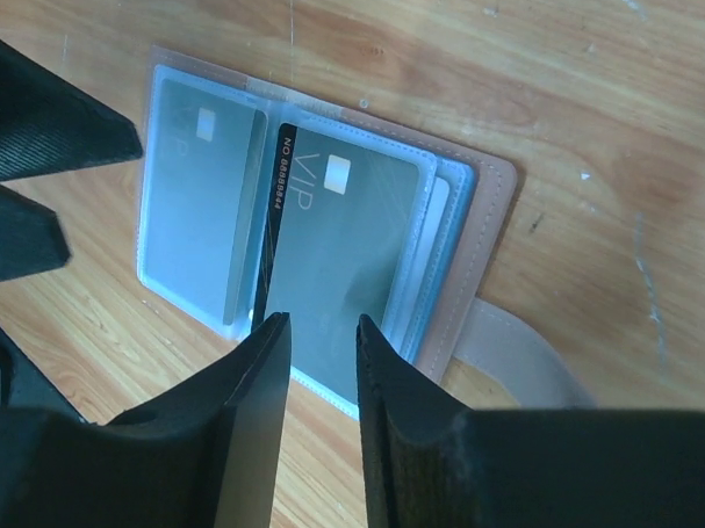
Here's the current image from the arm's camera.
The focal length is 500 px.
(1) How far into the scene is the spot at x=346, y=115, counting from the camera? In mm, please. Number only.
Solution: 156
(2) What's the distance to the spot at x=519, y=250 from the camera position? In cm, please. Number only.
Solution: 14.3
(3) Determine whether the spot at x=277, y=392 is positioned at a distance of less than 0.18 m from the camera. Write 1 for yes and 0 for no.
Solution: 1
